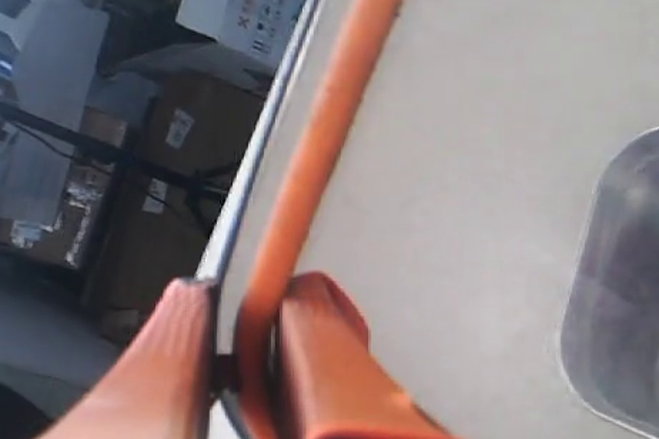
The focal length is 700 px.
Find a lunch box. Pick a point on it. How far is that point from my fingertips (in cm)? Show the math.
Where the fingertips would meet: pixel (247, 327), depth ≈ 12.0 cm
Lunch box: pixel (638, 244), depth ≈ 37.4 cm
Ahead = object depth - fingertip depth = 37.4 - 12.0 = 25.4 cm
Right of the fingertips ≈ 20.5 cm
Down from the fingertips ≈ 2.3 cm
Total distance = √(ahead² + right² + down²) = √(25.4² + 20.5² + 2.3²) = 32.7 cm
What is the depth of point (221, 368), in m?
0.107
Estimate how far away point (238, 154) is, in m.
2.108
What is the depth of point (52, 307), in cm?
219.8
